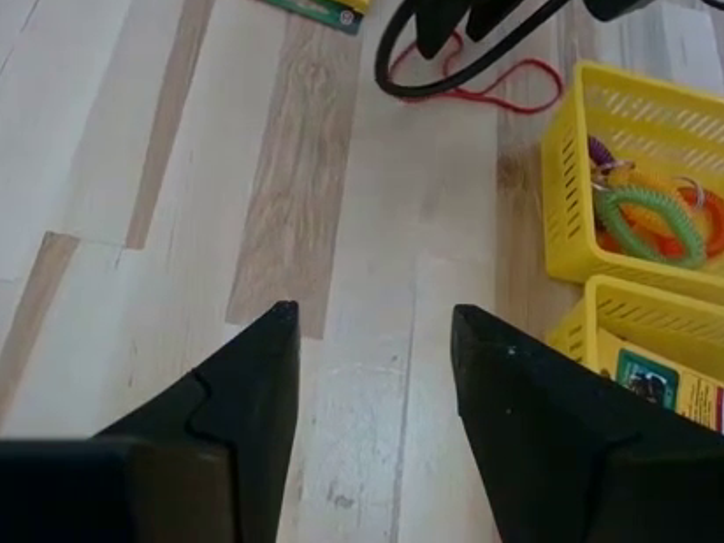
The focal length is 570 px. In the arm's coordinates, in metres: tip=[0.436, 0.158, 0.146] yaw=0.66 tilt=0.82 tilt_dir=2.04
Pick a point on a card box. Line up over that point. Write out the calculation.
Card box: at (689, 398)
Spot straight below the gripper: (274, 422)
Error right in the image ~ 0.193 m
Error up in the image ~ 0.012 m
Image right, in the arm's axes = (cos(yaw), sin(yaw)) = (cos(0.66), sin(0.66)) = (0.790, 0.613)
Image up, in the arm's axes = (-sin(yaw), cos(yaw)) = (-0.613, 0.790)
Move = error right * image right + error up * image up = 0.193 * (0.790, 0.613) + 0.012 * (-0.613, 0.790) = (0.145, 0.128) m
Target = tip + move = (0.436, 0.158) + (0.145, 0.128) = (0.581, 0.286) m
Distance to move = sqrt(0.145**2 + 0.128**2) = 0.193 m
Lined up before moving (within 0.02 m)? 0.193 >= 0.02, so no
